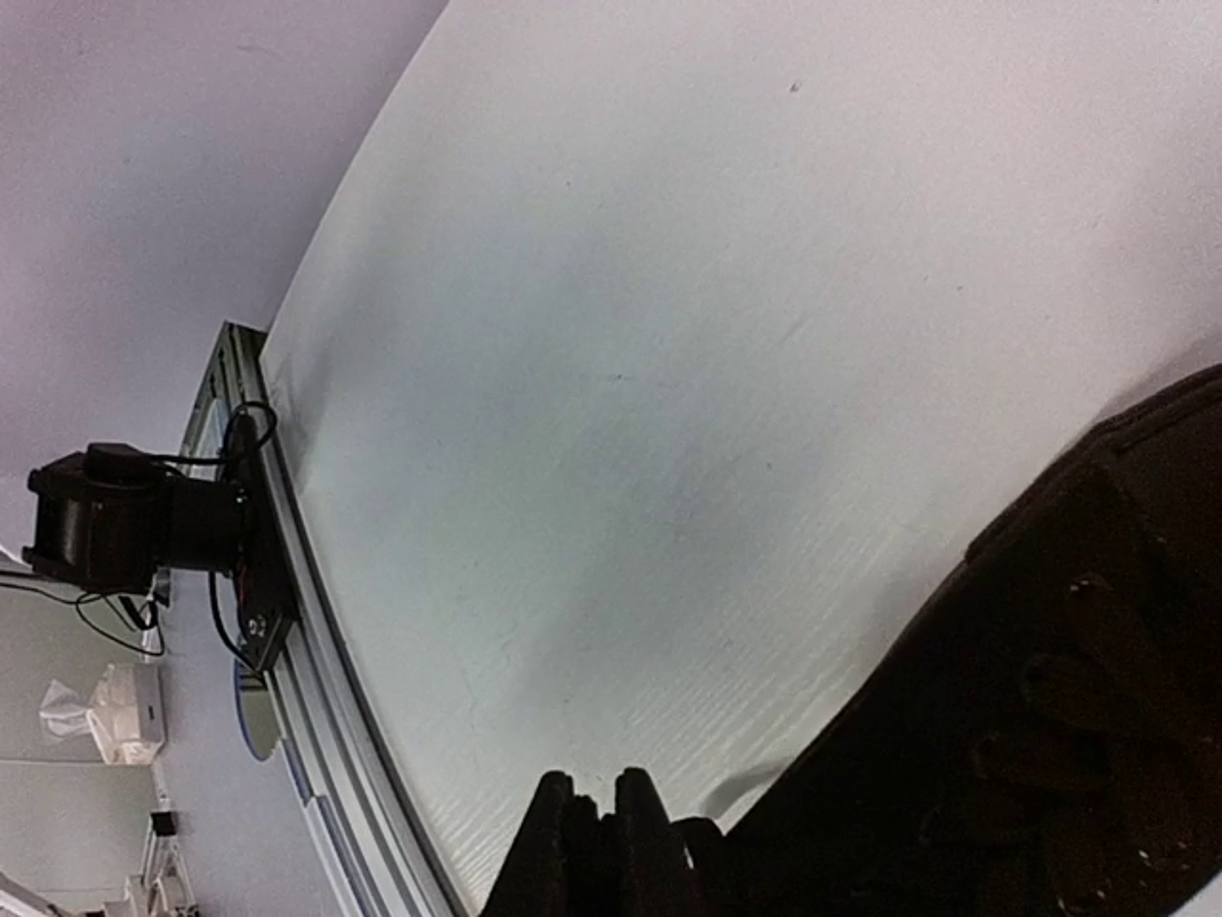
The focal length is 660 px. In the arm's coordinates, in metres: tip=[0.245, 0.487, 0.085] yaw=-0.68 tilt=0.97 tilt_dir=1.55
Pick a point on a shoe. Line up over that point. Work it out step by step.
Shoe: pixel (1024, 763)
Going straight down, the gripper lands at: (827, 714)
Offset right in the image ≈ 0.057 m
Offset up in the image ≈ -0.003 m
Image right, in the arm's axes = (cos(yaw), sin(yaw)) = (cos(-0.68), sin(-0.68)) = (0.778, -0.629)
Image up, in the arm's axes = (-sin(yaw), cos(yaw)) = (0.629, 0.778)
Move = offset right × image right + offset up × image up = 0.057 × (0.778, -0.629) + (-0.003) × (0.629, 0.778) = (0.042, -0.038) m
New position = tip + move = (0.245, 0.487) + (0.042, -0.038) = (0.287, 0.449) m
Distance to move = √(0.042² + (-0.038)²) = 0.057 m
Lined up already (within 0.02 m)? 0.057 ≥ 0.02, so no
